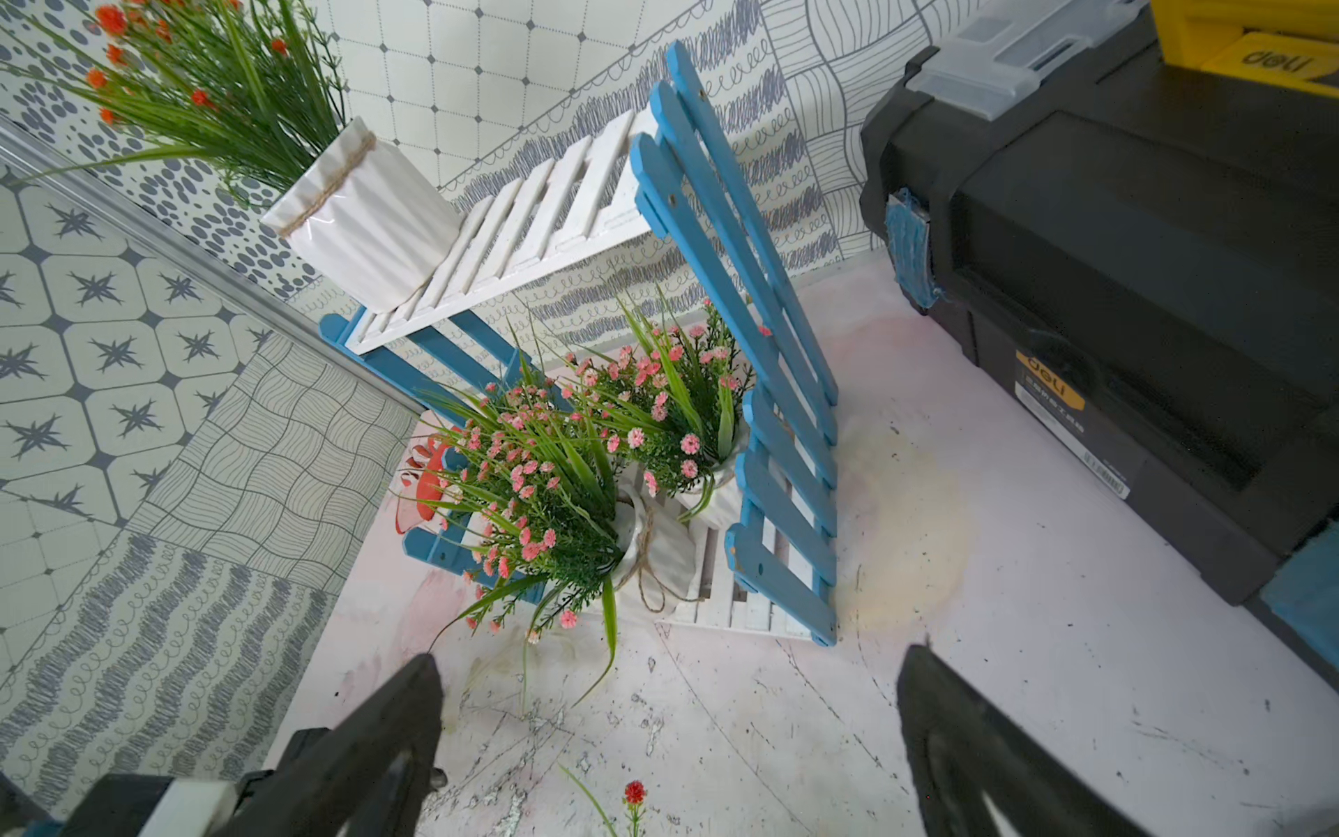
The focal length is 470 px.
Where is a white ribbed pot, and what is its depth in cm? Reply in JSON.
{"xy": [379, 231], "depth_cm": 28.2}
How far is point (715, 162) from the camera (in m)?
0.261
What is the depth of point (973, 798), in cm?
7.0
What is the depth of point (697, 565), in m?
0.397
